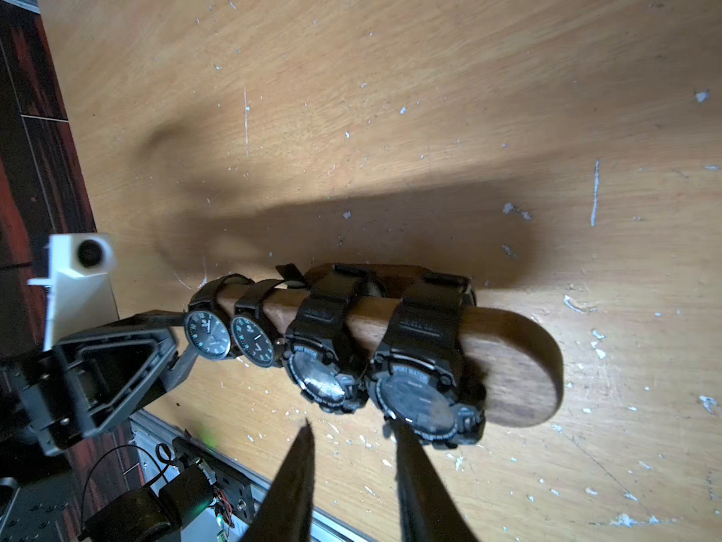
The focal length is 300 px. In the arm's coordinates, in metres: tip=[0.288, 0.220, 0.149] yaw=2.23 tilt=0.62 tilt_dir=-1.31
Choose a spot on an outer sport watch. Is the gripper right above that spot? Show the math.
Outer sport watch: pixel (420, 404)
Where the gripper would land: (400, 379)
Gap right in the picture: about 0.007 m
Gap up in the picture: about -0.012 m
Picture right, in the arm's axes = (cos(yaw), sin(yaw)) = (cos(2.23), sin(2.23)) = (-0.612, 0.790)
Picture up, in the arm's axes = (-sin(yaw), cos(yaw)) = (-0.790, -0.612)
Move = gap right * picture right + gap up * picture up = 0.007 * (-0.612, 0.790) + (-0.012) * (-0.790, -0.612) = (0.005, 0.013) m
Goal = tip + move = (0.288, 0.220) + (0.005, 0.013) = (0.293, 0.233) m
Length of the move = sqrt(0.005^2 + 0.013^2) = 0.014 m
Lined up (within 0.02 m)? 0.014 < 0.02, so yes
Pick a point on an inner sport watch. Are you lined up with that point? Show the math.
Inner sport watch: pixel (321, 380)
Where the gripper would land: (400, 379)
Gap right in the picture: about -0.047 m
Gap up in the picture: about -0.020 m
Picture right, in the arm's axes = (cos(yaw), sin(yaw)) = (cos(2.23), sin(2.23)) = (-0.612, 0.790)
Picture up, in the arm's axes = (-sin(yaw), cos(yaw)) = (-0.790, -0.612)
Move = gap right * picture right + gap up * picture up = -0.047 * (-0.612, 0.790) + (-0.020) * (-0.790, -0.612) = (0.045, -0.025) m
Goal = tip + move = (0.288, 0.220) + (0.045, -0.025) = (0.333, 0.195) m
Length of the move = sqrt(0.045^2 + (-0.025)^2) = 0.051 m
Lined up (within 0.02 m)? 0.051 >= 0.02, so no
